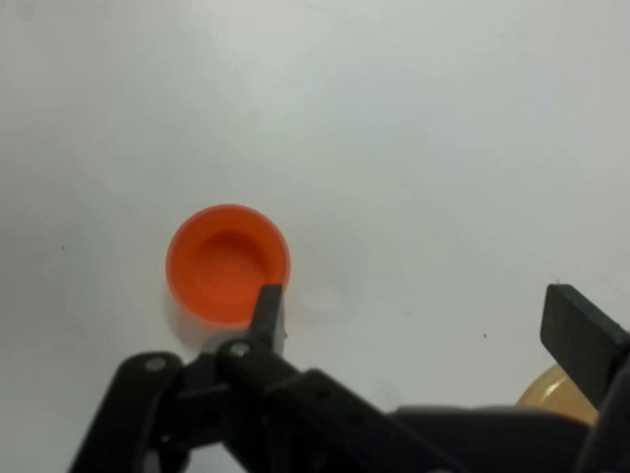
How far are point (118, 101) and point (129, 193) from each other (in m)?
0.051

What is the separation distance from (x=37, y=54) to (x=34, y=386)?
0.176m

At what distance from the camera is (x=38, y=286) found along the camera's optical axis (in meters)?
0.255

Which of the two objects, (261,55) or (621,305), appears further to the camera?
(621,305)

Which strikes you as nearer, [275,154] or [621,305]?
[275,154]

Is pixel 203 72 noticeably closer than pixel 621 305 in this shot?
Yes

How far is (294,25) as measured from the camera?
0.926 feet

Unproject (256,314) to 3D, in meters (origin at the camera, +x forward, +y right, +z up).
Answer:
(0.134, -0.016, -0.022)

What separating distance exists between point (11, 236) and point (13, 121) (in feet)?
0.200

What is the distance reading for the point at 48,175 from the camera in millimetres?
257

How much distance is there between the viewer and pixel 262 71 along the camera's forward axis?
27.8cm

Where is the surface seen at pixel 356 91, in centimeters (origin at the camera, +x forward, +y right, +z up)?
(28.7, 2.5, 8.6)

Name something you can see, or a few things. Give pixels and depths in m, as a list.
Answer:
- cup (228, 263): 0.262 m

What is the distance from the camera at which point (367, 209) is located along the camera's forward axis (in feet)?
0.935

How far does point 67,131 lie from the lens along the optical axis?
10.20 inches

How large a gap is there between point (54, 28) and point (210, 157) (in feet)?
0.348

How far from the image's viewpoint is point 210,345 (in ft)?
0.876

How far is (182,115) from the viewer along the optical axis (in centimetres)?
26.9
